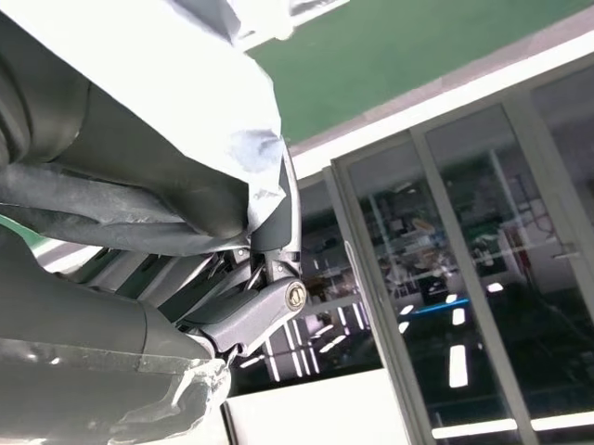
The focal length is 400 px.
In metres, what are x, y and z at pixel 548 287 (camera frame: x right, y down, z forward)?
(1.453, 0.380, 2.399)

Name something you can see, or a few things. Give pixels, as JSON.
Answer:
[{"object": "parcel", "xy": [172, 83]}]

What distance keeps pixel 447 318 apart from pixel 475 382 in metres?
0.404

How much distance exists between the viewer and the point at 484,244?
2.511 metres

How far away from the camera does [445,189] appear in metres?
2.590

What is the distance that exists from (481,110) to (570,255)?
0.986 metres

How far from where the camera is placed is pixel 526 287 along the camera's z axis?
7.978 feet

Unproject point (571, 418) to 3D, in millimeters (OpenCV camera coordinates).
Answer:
(1520, 1094, 2304)

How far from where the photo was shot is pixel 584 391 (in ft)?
7.556

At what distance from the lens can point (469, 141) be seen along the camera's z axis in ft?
8.394

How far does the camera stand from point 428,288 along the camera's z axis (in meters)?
2.588

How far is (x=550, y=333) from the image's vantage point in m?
2.377

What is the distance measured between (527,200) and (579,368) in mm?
981

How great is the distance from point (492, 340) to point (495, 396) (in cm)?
32.9

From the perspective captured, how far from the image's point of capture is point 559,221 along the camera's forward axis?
2377mm
